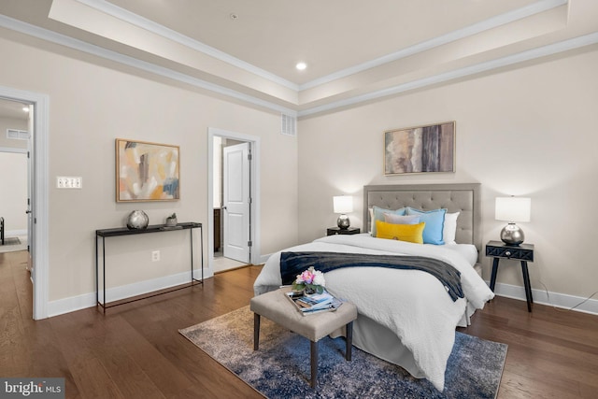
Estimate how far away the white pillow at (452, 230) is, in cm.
354.5
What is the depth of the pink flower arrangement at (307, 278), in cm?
215.2
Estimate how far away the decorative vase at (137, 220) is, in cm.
330.5
